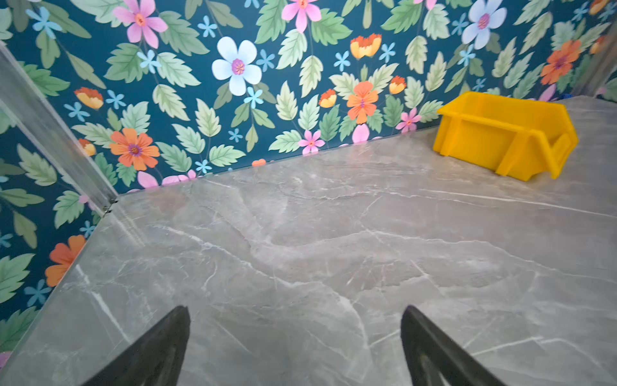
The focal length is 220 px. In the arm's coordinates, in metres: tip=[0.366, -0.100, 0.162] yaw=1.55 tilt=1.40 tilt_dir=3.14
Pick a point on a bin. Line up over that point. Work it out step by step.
Bin: at (484, 140)
Going straight down, the gripper lands: below the picture
Error right in the picture ≈ 0.309 m
Error up in the picture ≈ 0.288 m
Picture right, in the arm's axes = (cos(yaw), sin(yaw)) = (cos(1.55), sin(1.55)) = (0.021, 1.000)
Picture up, in the arm's axes = (-sin(yaw), cos(yaw)) = (-1.000, 0.021)
Move = error right * picture right + error up * picture up = 0.309 * (0.021, 1.000) + 0.288 * (-1.000, 0.021) = (-0.282, 0.315) m
New position = tip + move = (0.366, -0.100) + (-0.282, 0.315) = (0.084, 0.215) m
Distance to move = sqrt((-0.282)^2 + 0.315^2) = 0.423 m
Lined up already (within 0.02 m)? 0.423 >= 0.02, so no
